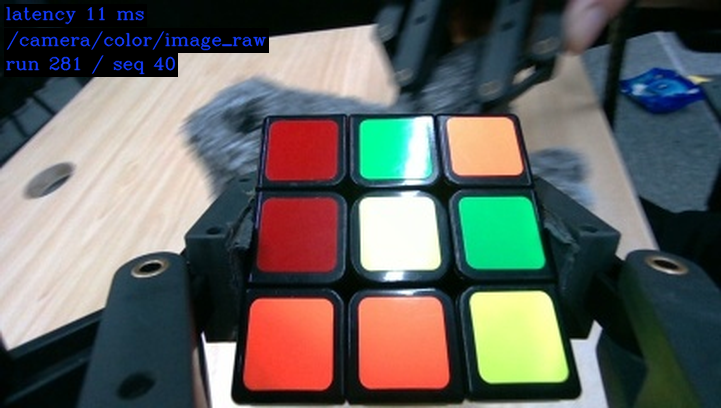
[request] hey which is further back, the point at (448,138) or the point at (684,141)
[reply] The point at (684,141)
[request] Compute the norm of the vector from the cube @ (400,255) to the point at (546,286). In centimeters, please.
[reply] Approximately 3.0 cm
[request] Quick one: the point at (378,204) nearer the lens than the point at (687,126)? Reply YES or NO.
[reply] YES
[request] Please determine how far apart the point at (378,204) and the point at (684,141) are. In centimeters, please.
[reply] Approximately 144.1 cm
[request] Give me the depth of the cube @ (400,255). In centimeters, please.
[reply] Approximately 7.7 cm
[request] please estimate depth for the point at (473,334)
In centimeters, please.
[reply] Approximately 6.9 cm
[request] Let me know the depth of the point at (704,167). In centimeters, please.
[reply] Approximately 104.7 cm
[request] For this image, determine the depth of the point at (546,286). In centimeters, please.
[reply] Approximately 7.4 cm
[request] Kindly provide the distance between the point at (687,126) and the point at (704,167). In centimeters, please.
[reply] Approximately 18.2 cm
